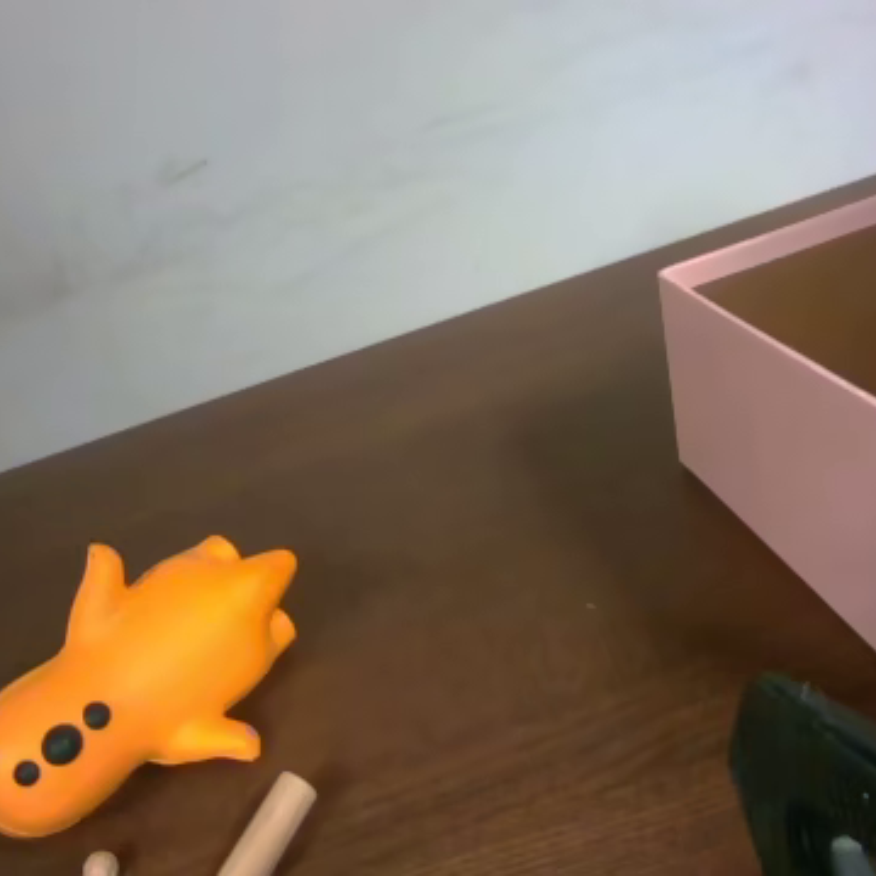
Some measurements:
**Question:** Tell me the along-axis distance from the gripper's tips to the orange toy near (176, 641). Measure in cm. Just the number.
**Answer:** 17.2

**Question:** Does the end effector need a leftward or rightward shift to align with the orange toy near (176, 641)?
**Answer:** left

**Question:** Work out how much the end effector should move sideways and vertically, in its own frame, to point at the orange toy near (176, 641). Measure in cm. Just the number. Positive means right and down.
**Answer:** [-7.3, 13.5]

